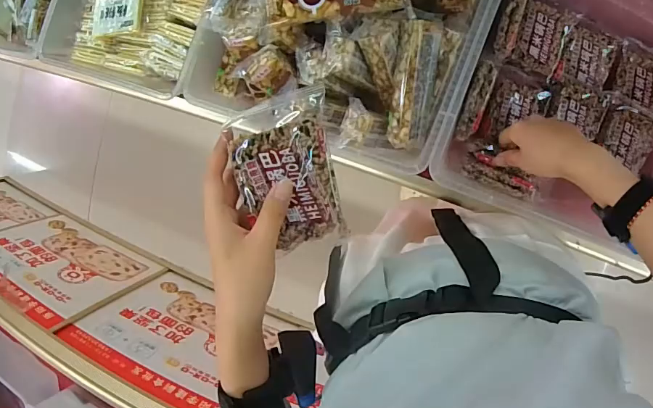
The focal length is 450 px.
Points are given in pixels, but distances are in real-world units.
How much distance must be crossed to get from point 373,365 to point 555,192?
0.406 metres

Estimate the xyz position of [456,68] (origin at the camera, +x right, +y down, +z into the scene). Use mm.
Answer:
(127, -139, 425)

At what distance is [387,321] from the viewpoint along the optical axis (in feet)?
1.138

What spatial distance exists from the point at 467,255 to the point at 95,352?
0.902m

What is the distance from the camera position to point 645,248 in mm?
294

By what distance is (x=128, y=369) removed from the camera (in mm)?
907

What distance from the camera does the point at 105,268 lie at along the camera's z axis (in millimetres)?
1293

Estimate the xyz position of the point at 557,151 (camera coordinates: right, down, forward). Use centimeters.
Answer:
(20.9, -5.2, 36.9)

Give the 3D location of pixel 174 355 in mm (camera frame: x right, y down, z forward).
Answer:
(-396, 360, 1029)

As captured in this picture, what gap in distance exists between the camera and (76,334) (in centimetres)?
94.6

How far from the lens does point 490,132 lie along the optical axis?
52.4cm

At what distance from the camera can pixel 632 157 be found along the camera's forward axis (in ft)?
1.544

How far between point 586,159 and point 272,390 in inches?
13.36

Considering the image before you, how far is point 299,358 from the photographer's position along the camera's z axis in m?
0.380

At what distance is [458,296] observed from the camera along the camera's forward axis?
1.124 ft
